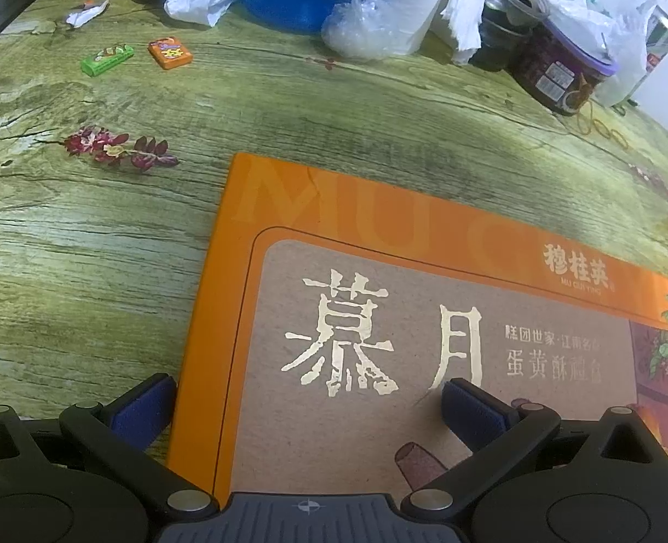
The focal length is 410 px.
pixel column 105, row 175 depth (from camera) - 19 cm
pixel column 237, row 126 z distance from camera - 23 cm
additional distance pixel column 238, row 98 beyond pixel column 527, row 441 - 16 cm
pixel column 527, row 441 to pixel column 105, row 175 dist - 22 cm
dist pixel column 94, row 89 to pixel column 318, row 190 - 18 cm
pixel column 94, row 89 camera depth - 22 cm
